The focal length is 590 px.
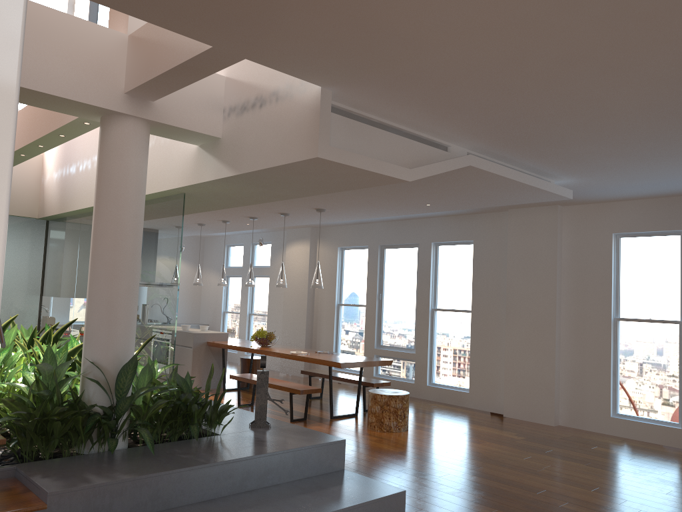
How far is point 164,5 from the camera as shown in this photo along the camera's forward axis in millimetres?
2701

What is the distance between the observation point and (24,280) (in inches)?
295

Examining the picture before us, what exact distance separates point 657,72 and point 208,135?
295cm

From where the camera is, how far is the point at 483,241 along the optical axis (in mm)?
8246

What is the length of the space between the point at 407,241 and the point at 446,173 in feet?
13.9

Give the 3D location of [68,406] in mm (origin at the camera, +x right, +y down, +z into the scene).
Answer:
(-1608, 885, 3482)

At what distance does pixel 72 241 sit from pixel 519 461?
5442 millimetres

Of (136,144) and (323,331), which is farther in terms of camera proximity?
(323,331)

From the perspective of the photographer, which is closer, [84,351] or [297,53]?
[297,53]

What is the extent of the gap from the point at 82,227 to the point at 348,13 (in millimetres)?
5105

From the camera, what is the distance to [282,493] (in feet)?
12.4

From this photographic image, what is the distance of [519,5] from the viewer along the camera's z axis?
255 cm

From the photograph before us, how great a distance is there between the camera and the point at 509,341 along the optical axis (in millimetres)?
7678

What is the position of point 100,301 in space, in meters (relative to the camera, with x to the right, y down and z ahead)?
(-1.57, 0.29, 3.87)

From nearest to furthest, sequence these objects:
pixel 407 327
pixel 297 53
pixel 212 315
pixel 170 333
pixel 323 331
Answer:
pixel 297 53 → pixel 170 333 → pixel 407 327 → pixel 323 331 → pixel 212 315

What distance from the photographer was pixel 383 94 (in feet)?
12.2

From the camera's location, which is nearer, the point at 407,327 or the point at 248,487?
the point at 248,487

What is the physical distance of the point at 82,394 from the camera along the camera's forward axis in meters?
3.74

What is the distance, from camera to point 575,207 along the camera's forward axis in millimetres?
7321

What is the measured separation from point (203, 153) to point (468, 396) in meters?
5.34

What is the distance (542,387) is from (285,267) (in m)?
5.47

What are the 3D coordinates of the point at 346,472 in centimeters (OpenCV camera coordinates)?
(4, 158, 432)

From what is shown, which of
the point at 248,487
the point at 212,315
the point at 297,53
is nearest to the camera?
the point at 297,53
